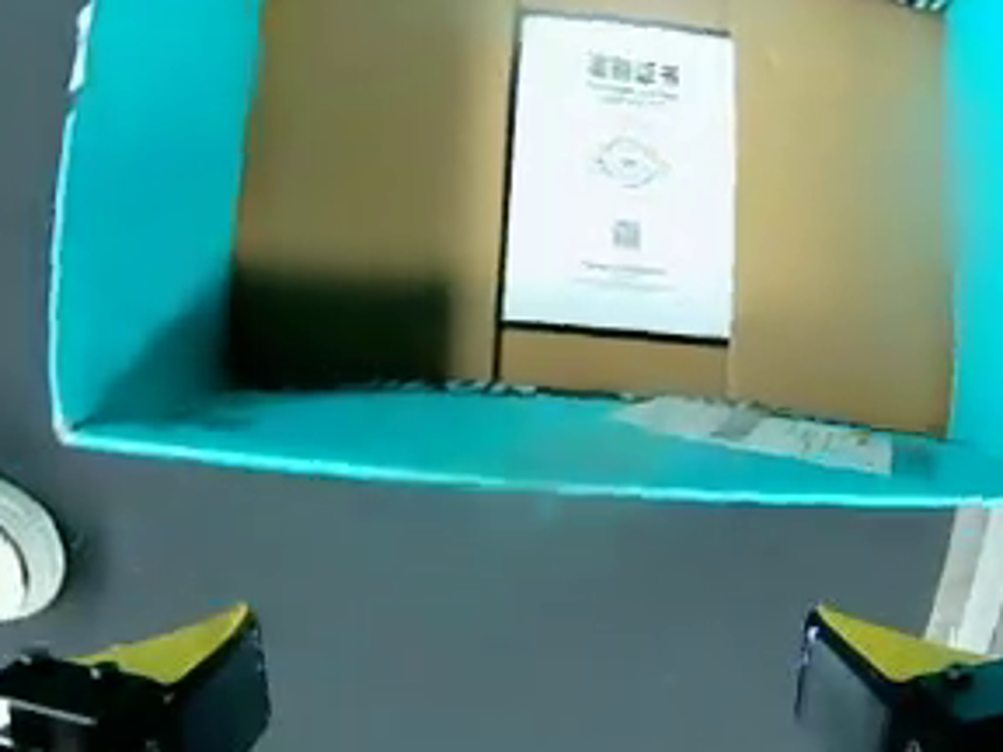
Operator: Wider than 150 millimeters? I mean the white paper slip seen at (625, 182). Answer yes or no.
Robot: No.
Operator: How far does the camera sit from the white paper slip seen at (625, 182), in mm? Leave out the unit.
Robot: 357
